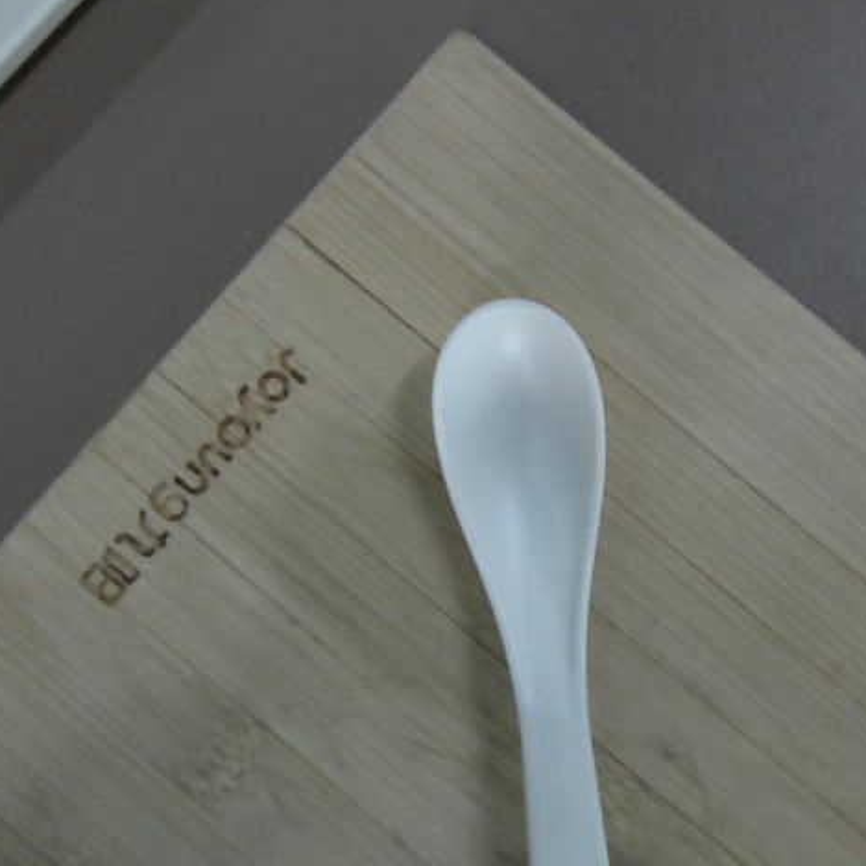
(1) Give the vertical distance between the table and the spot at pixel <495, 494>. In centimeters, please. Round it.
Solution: 3cm.
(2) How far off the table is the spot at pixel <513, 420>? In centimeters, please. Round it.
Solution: 3cm.
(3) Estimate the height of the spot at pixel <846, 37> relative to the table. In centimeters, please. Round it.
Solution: 0cm.
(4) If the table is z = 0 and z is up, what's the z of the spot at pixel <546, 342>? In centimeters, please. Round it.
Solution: 3cm.
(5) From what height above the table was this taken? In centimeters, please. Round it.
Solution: 21cm.
